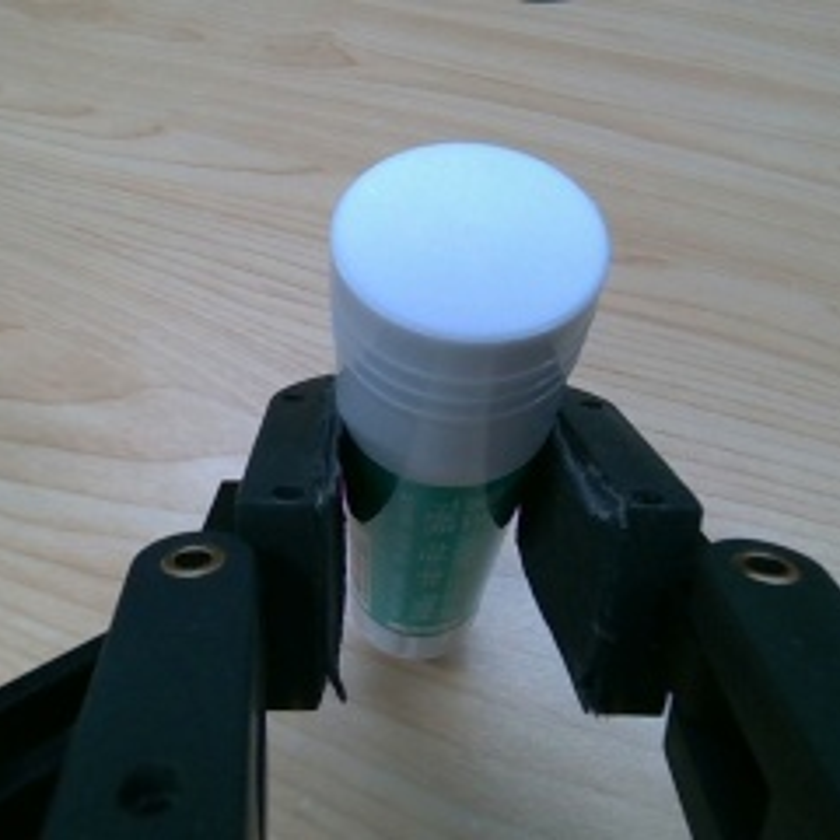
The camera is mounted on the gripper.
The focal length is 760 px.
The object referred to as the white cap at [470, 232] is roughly four centimetres long.
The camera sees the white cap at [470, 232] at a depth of seven centimetres.
